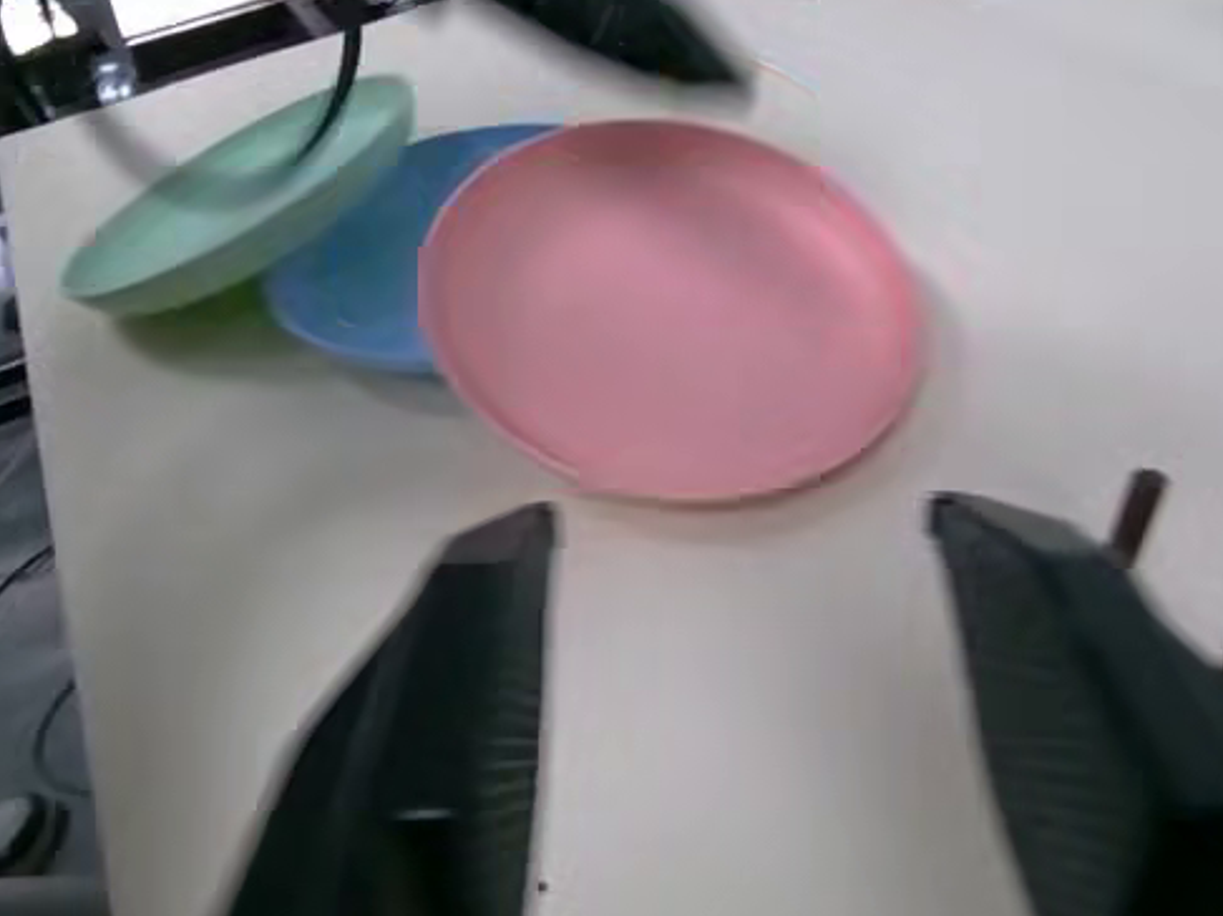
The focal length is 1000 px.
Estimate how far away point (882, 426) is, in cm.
34.0
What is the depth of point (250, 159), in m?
0.486
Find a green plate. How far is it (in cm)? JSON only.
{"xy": [119, 273], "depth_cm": 43.0}
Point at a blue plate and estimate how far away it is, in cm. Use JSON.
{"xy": [343, 295], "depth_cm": 40.8}
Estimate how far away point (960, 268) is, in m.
0.403
